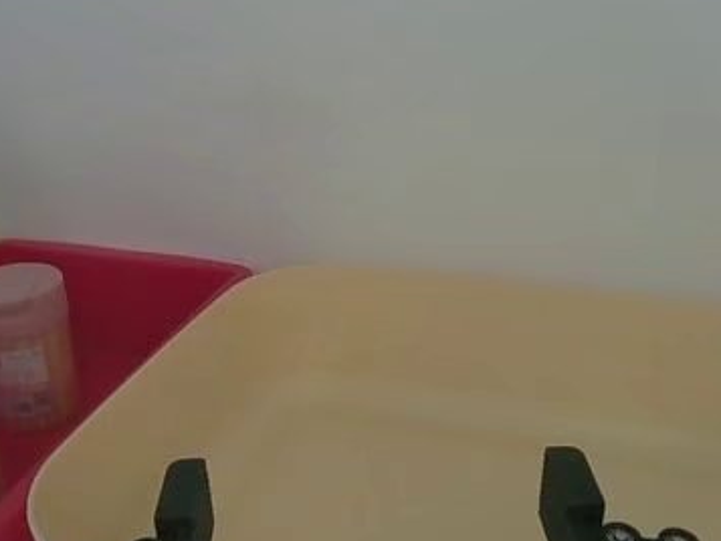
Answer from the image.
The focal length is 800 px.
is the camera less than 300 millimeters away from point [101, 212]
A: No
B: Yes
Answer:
A: No
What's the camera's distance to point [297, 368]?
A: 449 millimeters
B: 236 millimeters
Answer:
A: 449 millimeters
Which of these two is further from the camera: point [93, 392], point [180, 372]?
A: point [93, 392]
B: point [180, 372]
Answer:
A: point [93, 392]
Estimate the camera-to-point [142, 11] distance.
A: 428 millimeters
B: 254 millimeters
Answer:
A: 428 millimeters
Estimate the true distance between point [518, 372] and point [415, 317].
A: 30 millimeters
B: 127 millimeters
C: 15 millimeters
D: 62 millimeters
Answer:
D: 62 millimeters
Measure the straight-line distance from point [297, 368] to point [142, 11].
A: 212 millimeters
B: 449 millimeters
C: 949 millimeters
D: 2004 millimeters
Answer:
A: 212 millimeters
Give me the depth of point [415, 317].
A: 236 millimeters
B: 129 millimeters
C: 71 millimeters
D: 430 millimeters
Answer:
D: 430 millimeters
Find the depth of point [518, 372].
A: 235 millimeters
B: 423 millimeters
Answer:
B: 423 millimeters
